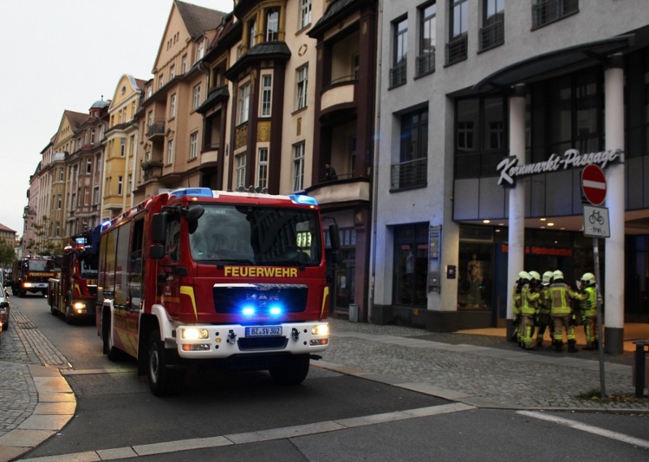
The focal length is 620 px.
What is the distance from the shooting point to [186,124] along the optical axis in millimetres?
39781

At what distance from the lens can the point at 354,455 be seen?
18.3 ft

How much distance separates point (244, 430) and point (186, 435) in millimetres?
605

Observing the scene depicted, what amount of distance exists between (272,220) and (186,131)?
108 feet

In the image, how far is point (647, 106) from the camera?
13922 mm

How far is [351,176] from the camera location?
23.0 metres

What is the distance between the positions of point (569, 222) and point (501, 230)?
2365 mm

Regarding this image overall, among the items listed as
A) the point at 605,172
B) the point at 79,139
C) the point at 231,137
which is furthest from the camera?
the point at 79,139

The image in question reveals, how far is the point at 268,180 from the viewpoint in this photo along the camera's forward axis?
2773 centimetres

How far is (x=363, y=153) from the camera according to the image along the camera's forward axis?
70.2ft

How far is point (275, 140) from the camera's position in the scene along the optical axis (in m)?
27.9

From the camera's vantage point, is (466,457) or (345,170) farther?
(345,170)

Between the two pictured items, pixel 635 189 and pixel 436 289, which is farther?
pixel 436 289

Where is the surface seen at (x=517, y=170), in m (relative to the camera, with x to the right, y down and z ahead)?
(4.83, -1.50, 15.47)

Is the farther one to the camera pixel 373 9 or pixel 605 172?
pixel 373 9

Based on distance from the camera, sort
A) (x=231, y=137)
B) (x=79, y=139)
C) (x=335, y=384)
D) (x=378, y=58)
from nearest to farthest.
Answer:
(x=335, y=384), (x=378, y=58), (x=231, y=137), (x=79, y=139)

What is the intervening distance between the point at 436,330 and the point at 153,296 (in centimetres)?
1112

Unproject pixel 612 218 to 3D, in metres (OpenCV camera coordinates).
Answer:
(6.10, -0.28, 13.14)

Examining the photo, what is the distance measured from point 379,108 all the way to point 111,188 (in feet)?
124

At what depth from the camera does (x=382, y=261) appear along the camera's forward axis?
67.2ft

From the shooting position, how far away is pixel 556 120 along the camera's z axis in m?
16.3

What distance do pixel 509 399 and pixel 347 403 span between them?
2250mm

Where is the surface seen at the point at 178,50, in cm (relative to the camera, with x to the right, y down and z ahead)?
(-1006, -1237, 4253)
